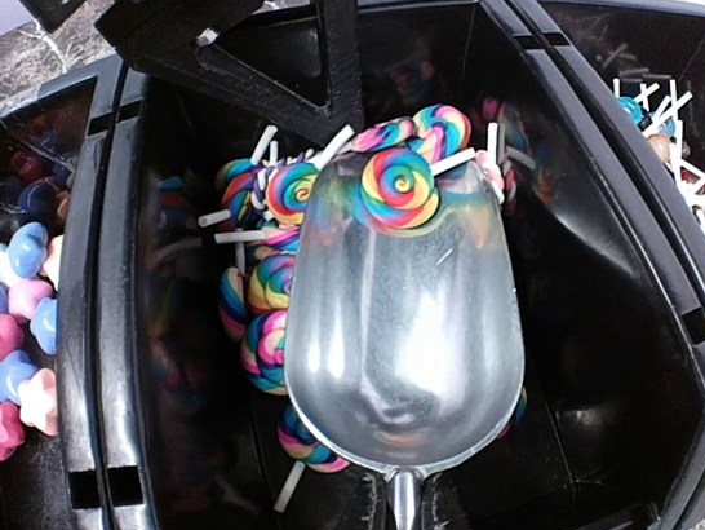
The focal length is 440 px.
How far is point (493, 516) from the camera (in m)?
0.14
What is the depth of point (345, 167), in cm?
13.4
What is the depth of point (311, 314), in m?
0.10
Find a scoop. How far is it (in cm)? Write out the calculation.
Pixel: (406, 357)
Opposite edges: (285, 360), (521, 376)
Size in the image = √((521 − 285)² + (376 − 360)²) = 237 px
Real size ≈ 5.4 cm
Depth = focal length × real size / size in the image = 440 × 5.4 / 237 = 10.0 cm
